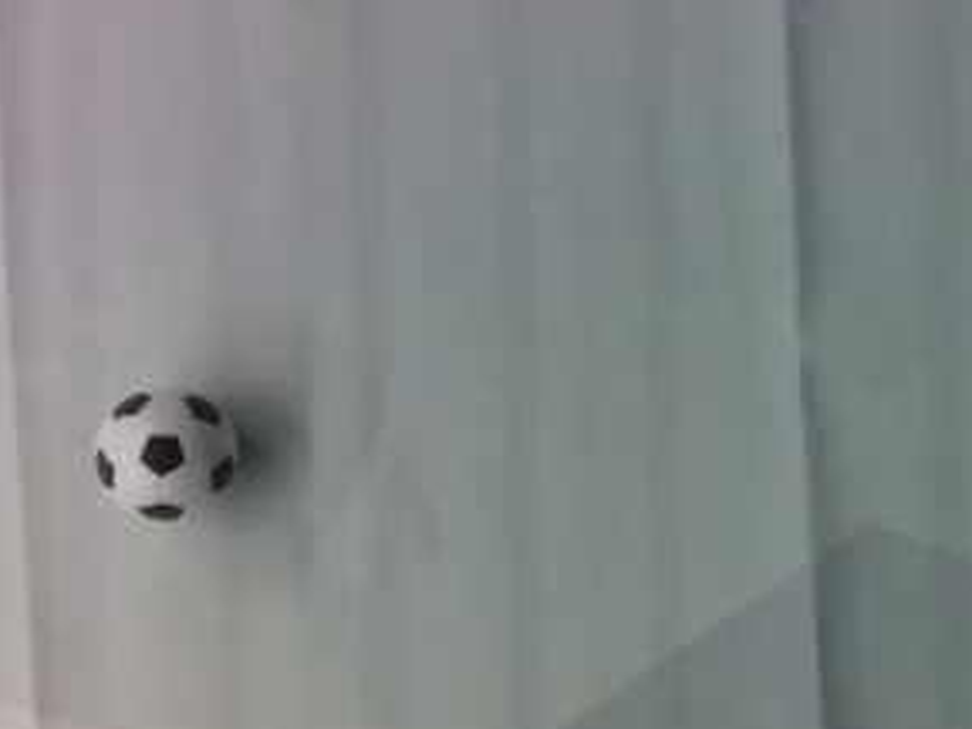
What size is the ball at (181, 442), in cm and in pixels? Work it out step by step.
Actual size ≈ 3.5 cm
Opposite edges: (103, 489), (225, 416)
Apparent size = sqrt((225 - 103)^2 + (489 - 416)^2) = 142 px
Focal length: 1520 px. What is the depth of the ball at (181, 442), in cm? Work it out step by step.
Depth = focal length * actual size / apparent size = 1520 * 3.5 / 142 = 37.5 cm
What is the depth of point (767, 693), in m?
0.43
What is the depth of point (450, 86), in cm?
42.6
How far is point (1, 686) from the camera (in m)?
0.42
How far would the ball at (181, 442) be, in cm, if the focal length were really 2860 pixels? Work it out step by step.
Depth = focal length * actual size / apparent size = 2860 * 3.5 / 142 = 70.5 cm
